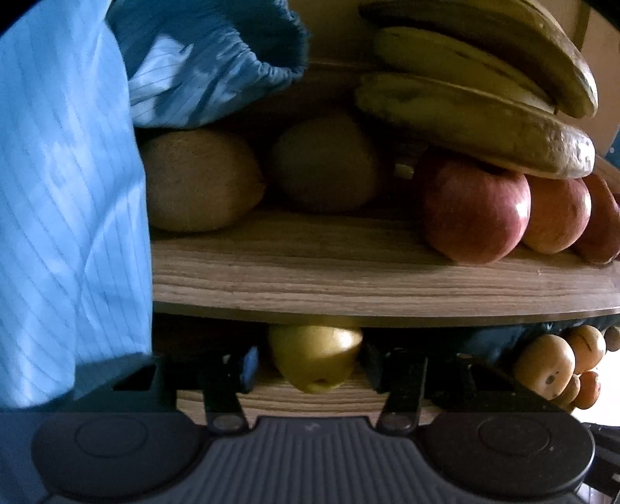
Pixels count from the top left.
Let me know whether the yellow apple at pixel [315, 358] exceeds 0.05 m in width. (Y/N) N
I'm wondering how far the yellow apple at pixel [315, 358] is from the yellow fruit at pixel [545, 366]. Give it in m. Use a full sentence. Measured in 3D, the distance from the yellow fruit at pixel [545, 366] to the yellow apple at pixel [315, 358] is 0.155 m.
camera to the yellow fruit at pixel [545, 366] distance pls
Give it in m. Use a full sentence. In this image, the depth of the yellow fruit at pixel [545, 366] is roughly 0.133 m.
